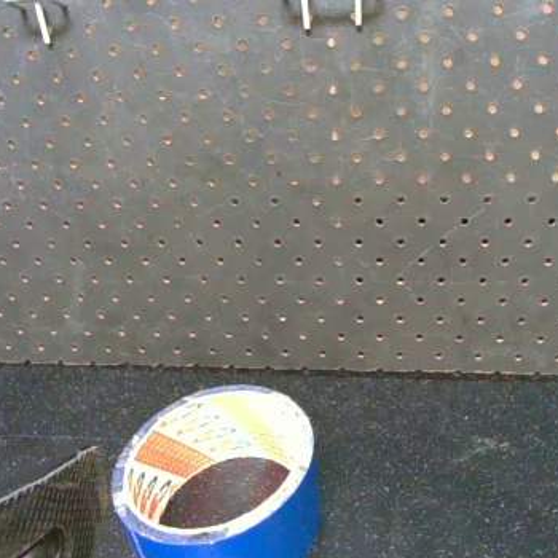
**If the robot shifts sideways to the camera's right, does it go toward or away from the pegboard located at column 526, row 185?
A: away from B: toward**
B

**On a centred gripper, which side is a bumper pad against the pegboard located at column 526, row 185 least needed, right or left?
A: left B: right**
A

